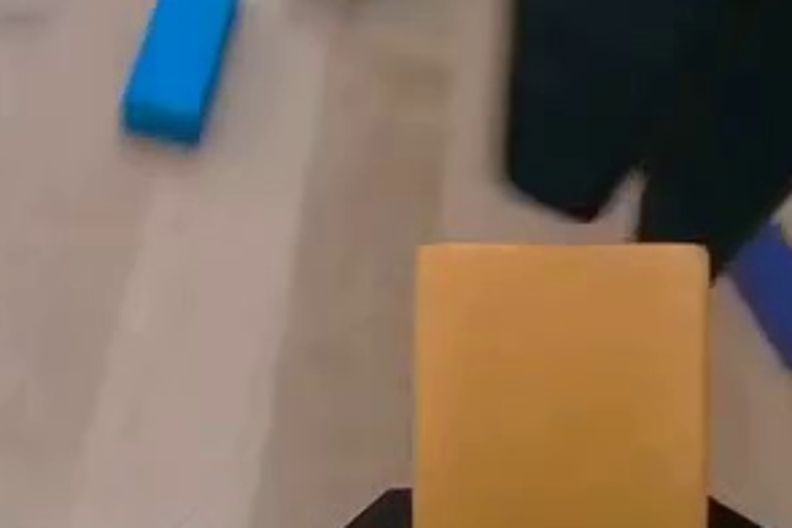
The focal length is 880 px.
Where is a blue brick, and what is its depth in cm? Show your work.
Location: (173, 79)
Edges: (145, 34), (222, 58)
Span in the image = √((222 − 145)² + (58 − 34)²) = 81 px
Real span ≈ 2.6 cm
Distance from the camera = focal length × real span / span in the image = 880 × 2.6 / 81 = 28.2 cm
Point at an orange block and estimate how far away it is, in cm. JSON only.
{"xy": [561, 330], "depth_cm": 8.8}
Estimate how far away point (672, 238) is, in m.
0.132
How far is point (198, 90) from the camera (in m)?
0.282
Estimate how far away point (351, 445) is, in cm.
26.0
